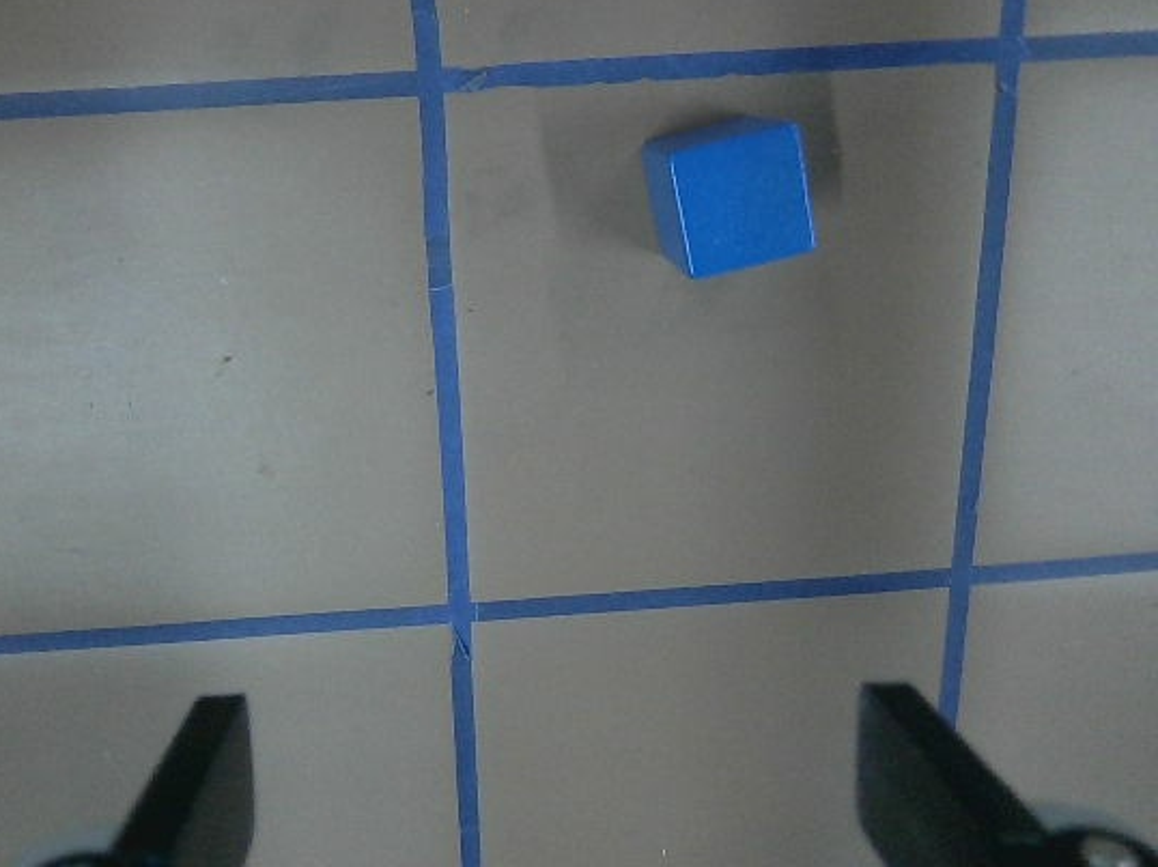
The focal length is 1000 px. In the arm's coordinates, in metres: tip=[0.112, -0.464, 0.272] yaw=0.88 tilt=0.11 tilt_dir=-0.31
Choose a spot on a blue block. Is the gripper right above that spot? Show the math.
Blue block: at (730, 183)
Going straight down, the gripper lands at: (475, 350)
Offset right in the image: about 0.093 m
Offset up in the image: about 0.071 m
Image right, in the arm's axes = (cos(yaw), sin(yaw)) = (cos(0.88), sin(0.88)) = (0.637, 0.771)
Image up, in the arm's axes = (-sin(yaw), cos(yaw)) = (-0.771, 0.637)
Move = offset right * image right + offset up * image up = 0.093 * (0.637, 0.771) + 0.071 * (-0.771, 0.637) = (0.005, 0.117) m
Target = tip + move = (0.112, -0.464) + (0.005, 0.117) = (0.117, -0.347) m
Distance to move = sqrt(0.005^2 + 0.117^2) = 0.117 m
Lined up (within 0.02 m)? 0.117 >= 0.02, so no
